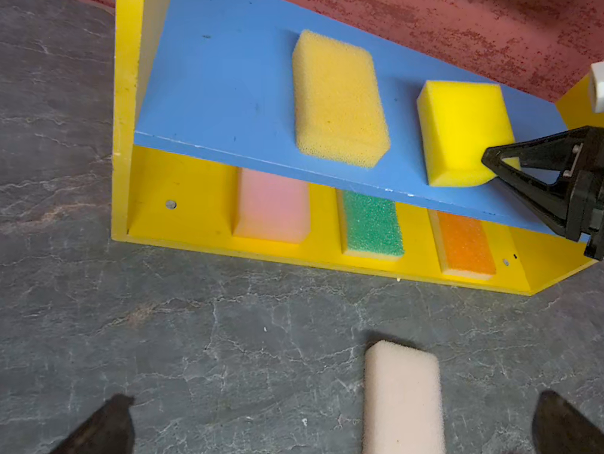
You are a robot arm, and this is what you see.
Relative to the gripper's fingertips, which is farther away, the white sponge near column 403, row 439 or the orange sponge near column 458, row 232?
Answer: orange sponge
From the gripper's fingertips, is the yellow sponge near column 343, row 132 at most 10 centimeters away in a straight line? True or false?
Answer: False.
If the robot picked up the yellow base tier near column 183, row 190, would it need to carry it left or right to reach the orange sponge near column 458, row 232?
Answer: right
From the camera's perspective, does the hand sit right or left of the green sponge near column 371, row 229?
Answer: left
